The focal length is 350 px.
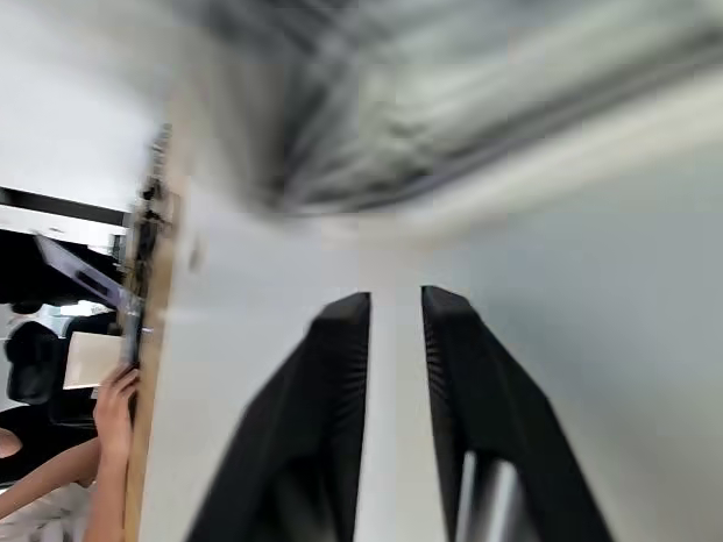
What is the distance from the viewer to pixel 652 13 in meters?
0.100

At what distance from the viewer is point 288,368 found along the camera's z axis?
0.068 metres

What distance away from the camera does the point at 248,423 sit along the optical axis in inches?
2.41

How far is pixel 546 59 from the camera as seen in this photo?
0.387 feet

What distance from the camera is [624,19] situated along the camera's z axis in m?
0.105

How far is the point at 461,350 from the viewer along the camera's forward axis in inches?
2.55

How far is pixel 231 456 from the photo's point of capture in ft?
0.185
